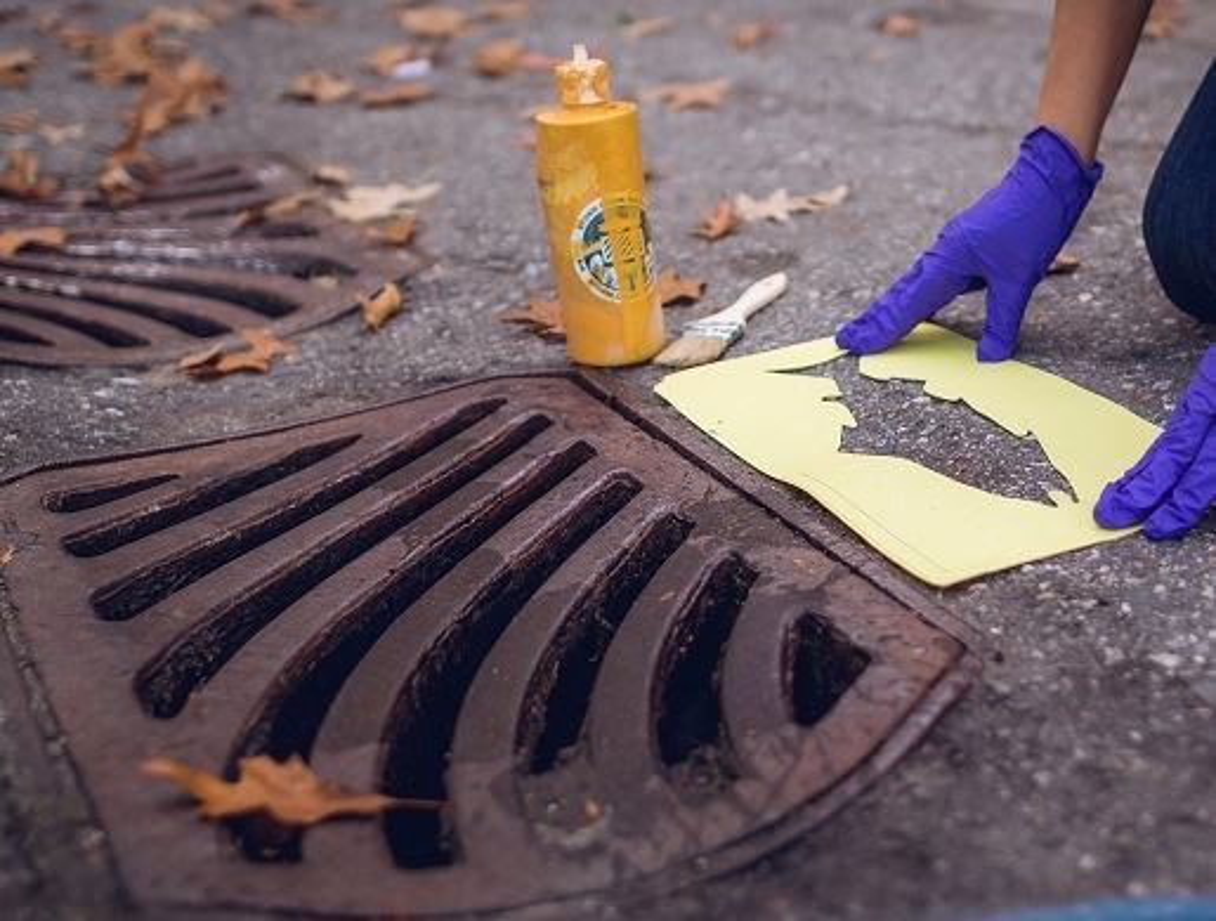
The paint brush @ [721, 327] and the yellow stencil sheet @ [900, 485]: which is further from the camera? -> the paint brush
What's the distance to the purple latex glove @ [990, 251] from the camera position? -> roughly 1.3 m
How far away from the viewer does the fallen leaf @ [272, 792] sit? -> roughly 0.9 m
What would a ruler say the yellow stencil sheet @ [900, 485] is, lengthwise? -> roughly 0.3 m
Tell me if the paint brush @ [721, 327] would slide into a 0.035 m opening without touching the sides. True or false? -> true
